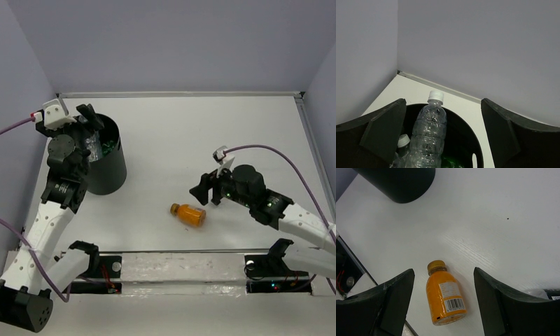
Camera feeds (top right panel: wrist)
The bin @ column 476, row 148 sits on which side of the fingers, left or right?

The answer is right.

